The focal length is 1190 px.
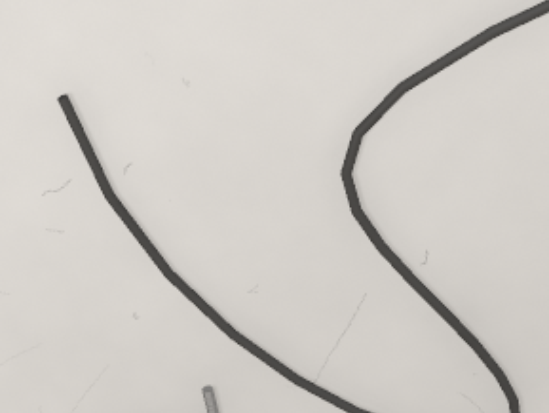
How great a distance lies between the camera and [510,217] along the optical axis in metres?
0.42

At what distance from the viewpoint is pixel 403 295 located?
440 mm

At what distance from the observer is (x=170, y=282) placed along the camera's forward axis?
43.6 centimetres

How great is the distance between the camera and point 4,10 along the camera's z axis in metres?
0.38

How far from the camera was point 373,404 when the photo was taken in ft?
1.53

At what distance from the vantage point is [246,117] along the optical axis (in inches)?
15.84

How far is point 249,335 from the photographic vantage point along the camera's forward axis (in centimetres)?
44.8

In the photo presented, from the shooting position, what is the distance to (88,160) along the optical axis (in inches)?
15.97

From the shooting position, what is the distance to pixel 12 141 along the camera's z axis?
0.41m
